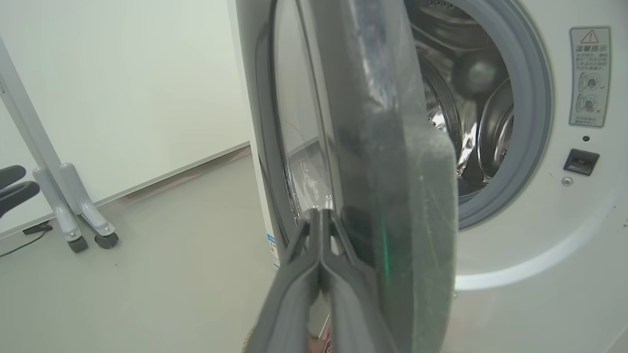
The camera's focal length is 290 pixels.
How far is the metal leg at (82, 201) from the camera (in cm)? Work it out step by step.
Real size: about 29.8 cm
Opposite edges: (60, 167), (112, 247)
Apparent size = sqrt((112 - 60)^2 + (247 - 167)^2) = 95 px
Depth = focal length * real size / apparent size = 290 * 29.8 / 95 = 91.0 cm
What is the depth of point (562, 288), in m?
0.289
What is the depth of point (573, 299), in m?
0.286
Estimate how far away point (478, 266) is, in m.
0.362
